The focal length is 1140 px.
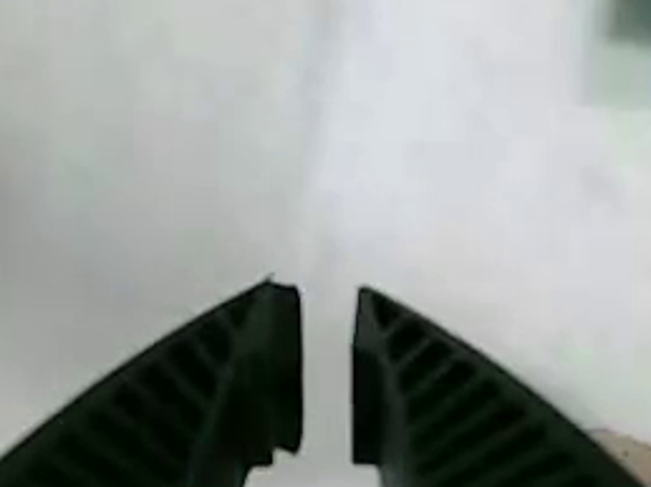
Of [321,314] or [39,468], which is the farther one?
[321,314]

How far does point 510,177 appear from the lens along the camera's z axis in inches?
7.78

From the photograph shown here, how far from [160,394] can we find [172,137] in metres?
0.077

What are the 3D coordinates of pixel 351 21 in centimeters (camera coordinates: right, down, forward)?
(0.4, -3.4, 17.5)

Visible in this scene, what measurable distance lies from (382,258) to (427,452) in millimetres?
102

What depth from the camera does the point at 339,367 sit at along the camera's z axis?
0.735 feet

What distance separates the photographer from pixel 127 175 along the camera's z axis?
0.190m

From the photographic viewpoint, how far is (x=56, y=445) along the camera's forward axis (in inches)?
4.16

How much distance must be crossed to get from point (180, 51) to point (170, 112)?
1.1 centimetres

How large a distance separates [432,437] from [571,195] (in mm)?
102

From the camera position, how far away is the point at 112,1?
16.9cm

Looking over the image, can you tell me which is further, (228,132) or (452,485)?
(228,132)

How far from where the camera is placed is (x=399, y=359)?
12.2 cm

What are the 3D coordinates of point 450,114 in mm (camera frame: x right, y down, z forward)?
(21, -21, 188)

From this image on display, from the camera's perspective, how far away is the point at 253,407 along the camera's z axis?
0.402ft

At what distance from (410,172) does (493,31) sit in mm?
30

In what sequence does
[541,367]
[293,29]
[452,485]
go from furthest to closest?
[541,367] > [293,29] > [452,485]

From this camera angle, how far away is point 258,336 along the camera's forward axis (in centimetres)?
12.6

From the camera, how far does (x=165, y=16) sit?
172 mm

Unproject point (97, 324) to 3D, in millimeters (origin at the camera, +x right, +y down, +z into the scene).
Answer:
(-42, 15, 211)

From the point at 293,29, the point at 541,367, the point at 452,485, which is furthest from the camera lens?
the point at 541,367

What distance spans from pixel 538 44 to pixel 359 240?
4.8 cm
